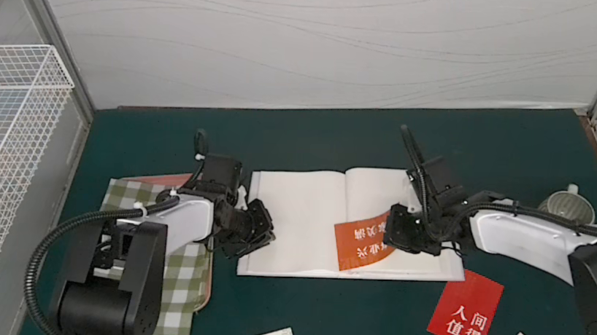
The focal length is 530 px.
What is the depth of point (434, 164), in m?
0.78
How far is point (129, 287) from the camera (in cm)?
53.0
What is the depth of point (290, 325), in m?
0.92
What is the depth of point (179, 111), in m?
1.26
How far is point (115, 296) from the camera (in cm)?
53.1
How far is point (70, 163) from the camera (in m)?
1.19
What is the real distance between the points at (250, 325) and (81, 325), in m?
0.42
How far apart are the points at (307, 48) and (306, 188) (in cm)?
30.4
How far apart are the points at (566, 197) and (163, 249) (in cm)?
77.2
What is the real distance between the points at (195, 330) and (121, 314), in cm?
41.1
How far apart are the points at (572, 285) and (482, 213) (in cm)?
17.1
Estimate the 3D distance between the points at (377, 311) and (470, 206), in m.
0.32
